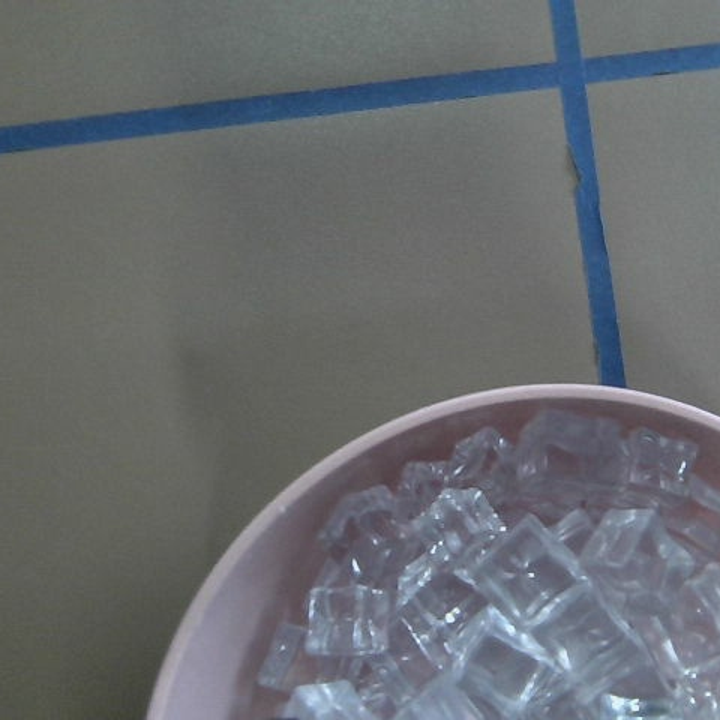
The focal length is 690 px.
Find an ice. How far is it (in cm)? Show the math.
Location: (345, 615)
Endpoints: (309, 620), (387, 620)
Size in pixels = 387 - 309 = 78 px
Actual size ≈ 2.3 cm
Distance from the camera = focal length · actual size / size in pixels = 690 · 2.3 / 78 = 20.3 cm
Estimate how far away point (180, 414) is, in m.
0.26
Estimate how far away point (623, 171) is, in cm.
27.4
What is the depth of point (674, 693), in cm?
19.8
